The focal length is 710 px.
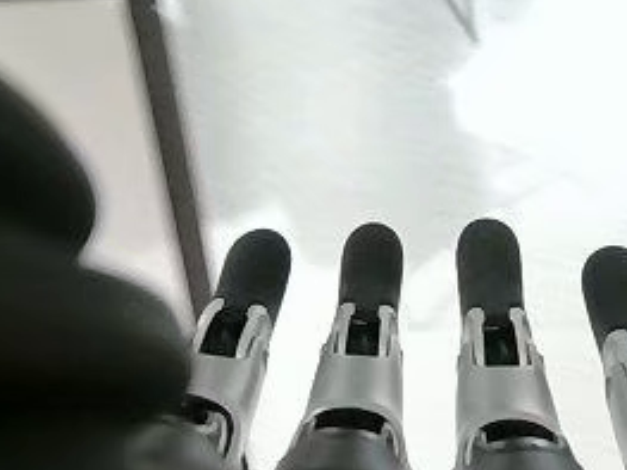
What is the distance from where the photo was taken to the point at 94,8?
0.447 meters

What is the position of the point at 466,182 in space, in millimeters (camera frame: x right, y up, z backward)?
(121, 41, -549)

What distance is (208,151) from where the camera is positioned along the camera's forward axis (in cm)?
58.4

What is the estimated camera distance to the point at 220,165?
0.586m

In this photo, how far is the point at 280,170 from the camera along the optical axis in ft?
1.894

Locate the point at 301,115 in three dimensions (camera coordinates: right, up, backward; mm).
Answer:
(-9, 94, -559)

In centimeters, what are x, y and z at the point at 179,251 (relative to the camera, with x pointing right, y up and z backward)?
(-10.5, -1.4, -57.2)

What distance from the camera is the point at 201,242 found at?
0.608 meters

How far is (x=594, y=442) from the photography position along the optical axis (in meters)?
0.601

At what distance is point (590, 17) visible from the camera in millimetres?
490

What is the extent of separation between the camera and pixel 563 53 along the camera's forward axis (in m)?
0.502

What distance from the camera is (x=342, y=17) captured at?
0.528 metres
